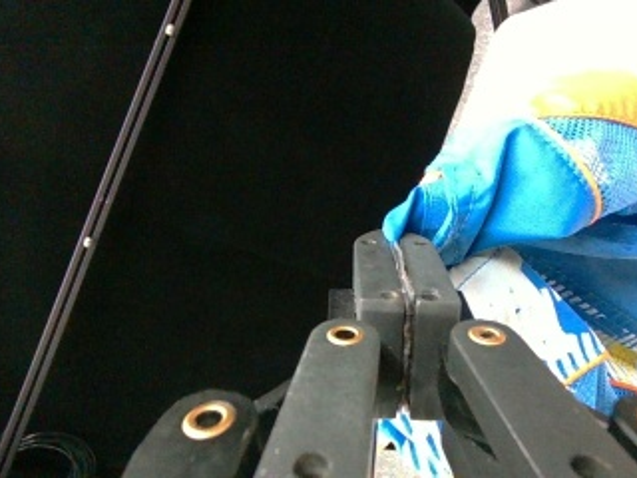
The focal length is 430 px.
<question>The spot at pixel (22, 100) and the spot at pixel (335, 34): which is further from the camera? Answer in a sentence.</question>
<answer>Between the spot at pixel (22, 100) and the spot at pixel (335, 34), the one lying at greater depth is the spot at pixel (335, 34).</answer>
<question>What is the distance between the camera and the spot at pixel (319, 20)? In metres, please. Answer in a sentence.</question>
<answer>From where the picture was taken, the spot at pixel (319, 20) is about 1.139 m away.</answer>
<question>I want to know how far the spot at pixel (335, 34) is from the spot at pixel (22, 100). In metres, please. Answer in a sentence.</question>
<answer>The spot at pixel (22, 100) lies at a distance from the spot at pixel (335, 34) of about 0.751 m.</answer>
